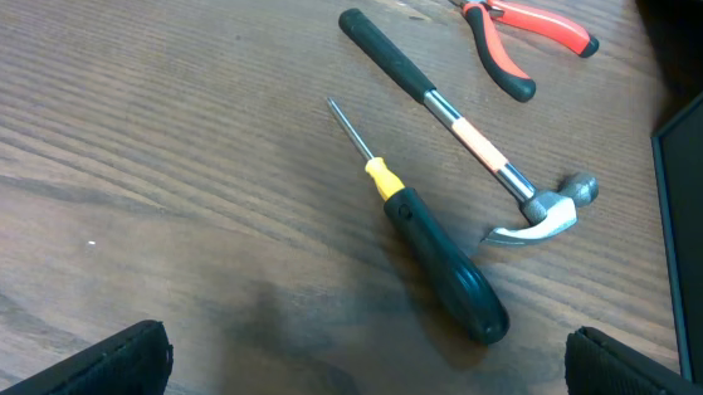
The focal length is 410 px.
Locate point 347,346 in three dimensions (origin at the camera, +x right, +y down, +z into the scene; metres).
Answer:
(-0.001, 0.062, 0.170)

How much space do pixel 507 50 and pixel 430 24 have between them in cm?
5.4

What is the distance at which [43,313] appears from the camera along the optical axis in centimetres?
17.1

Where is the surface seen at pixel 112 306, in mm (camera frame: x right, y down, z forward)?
(-100, 46, 173)

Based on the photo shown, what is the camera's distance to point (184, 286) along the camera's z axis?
0.587ft

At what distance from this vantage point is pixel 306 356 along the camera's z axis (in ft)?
0.549

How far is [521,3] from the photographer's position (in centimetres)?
29.0

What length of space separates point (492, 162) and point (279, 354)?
140 millimetres

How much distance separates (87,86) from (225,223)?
11.7 cm

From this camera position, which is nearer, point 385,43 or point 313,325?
point 313,325

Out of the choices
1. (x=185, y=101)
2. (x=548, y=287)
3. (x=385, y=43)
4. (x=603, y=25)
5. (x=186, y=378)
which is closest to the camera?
(x=186, y=378)

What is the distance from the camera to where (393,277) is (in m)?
0.186

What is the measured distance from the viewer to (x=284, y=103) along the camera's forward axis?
231 mm

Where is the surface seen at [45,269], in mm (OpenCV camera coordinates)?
(-131, 31, 179)

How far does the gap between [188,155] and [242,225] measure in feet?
0.164

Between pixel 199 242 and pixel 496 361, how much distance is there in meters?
0.141

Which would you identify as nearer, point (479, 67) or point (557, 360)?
point (557, 360)

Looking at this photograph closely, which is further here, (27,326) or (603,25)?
(603,25)

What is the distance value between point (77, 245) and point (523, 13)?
29.2 cm

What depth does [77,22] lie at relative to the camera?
0.825ft

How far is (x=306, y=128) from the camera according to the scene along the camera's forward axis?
22.3 cm

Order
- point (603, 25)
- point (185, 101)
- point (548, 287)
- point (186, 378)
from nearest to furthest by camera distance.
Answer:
1. point (186, 378)
2. point (548, 287)
3. point (185, 101)
4. point (603, 25)

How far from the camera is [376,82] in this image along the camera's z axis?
0.797ft
